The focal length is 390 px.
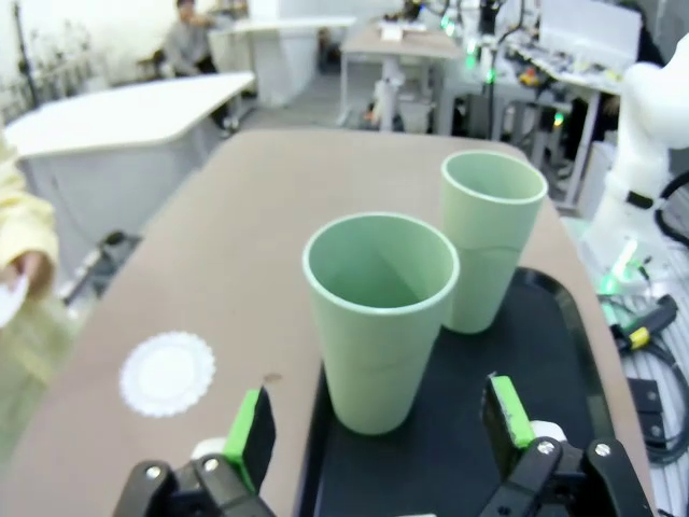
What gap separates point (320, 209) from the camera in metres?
0.551

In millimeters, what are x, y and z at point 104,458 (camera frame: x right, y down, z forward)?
(-209, 169, 270)

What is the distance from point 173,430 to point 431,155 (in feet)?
1.974

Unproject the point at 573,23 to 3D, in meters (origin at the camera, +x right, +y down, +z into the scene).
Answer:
(1.197, -1.262, 1.516)

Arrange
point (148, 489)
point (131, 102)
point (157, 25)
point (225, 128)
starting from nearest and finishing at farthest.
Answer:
point (148, 489) → point (131, 102) → point (225, 128) → point (157, 25)

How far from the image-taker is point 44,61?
3400 mm

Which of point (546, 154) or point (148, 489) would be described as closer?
point (148, 489)

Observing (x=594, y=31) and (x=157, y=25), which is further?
(x=157, y=25)

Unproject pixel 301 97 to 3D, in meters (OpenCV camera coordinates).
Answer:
(-0.429, -1.724, 3.785)

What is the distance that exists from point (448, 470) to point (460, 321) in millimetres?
144

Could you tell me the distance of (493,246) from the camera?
11.48 inches

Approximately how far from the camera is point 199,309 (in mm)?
408

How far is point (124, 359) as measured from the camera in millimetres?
353

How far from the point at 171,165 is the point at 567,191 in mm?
2721

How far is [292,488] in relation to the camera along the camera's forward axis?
0.265m

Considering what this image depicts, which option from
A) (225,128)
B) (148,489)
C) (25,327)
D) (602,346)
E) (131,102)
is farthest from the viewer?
(225,128)

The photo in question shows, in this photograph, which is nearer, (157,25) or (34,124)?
(34,124)

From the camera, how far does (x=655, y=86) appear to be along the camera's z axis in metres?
0.423

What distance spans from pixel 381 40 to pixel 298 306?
193.7 cm

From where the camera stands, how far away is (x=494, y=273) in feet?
1.031

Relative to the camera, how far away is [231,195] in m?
0.589

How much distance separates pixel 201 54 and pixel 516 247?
3439 mm

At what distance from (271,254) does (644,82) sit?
639 millimetres
